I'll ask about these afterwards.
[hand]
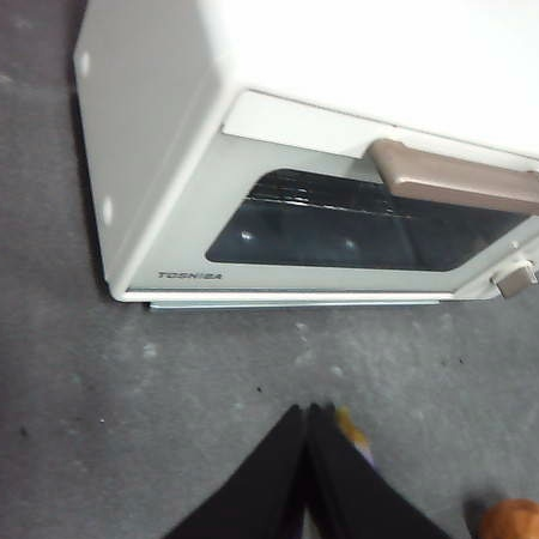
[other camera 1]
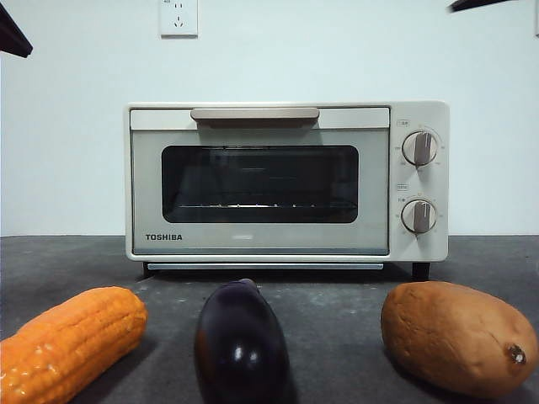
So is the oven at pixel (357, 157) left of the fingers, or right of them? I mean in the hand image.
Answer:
right
